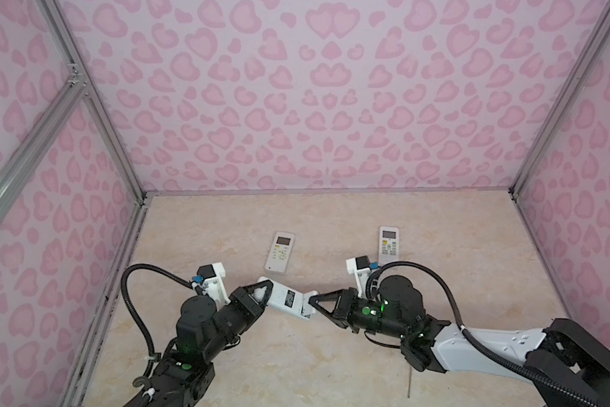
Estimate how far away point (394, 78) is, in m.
0.99
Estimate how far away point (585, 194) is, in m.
0.99
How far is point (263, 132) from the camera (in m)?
1.10
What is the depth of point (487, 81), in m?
1.00
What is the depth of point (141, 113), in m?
1.04
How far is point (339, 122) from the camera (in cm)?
108.3
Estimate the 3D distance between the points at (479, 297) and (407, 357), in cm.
42.2
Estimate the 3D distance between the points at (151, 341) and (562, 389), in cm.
60.4
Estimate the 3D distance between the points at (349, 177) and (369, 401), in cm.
65.1
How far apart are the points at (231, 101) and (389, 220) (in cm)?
55.4
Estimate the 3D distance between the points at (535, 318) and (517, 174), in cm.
47.5
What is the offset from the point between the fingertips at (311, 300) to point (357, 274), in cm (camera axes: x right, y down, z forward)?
9.2, -5.7, -2.1
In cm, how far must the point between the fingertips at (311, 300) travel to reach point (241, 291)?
15.5
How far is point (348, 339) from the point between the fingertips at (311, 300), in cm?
18.4
